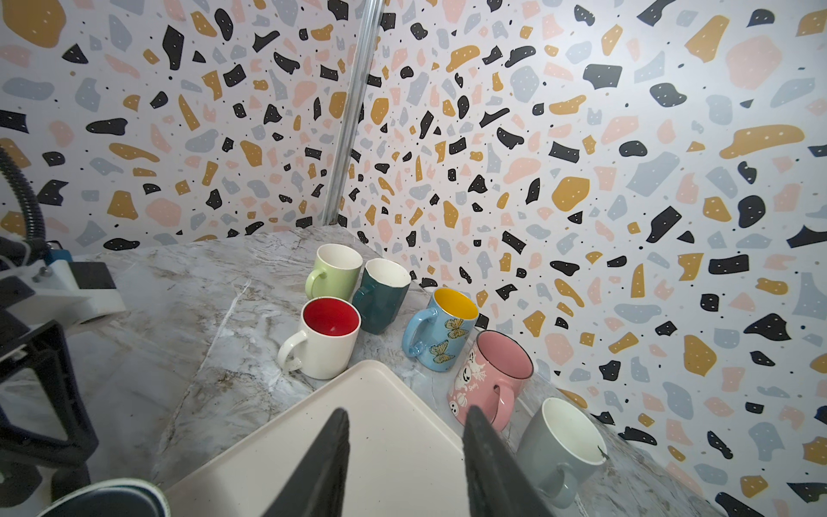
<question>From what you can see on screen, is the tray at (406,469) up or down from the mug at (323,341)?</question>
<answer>down</answer>
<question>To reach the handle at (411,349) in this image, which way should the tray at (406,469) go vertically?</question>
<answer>up</answer>
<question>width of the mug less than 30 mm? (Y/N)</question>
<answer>N</answer>
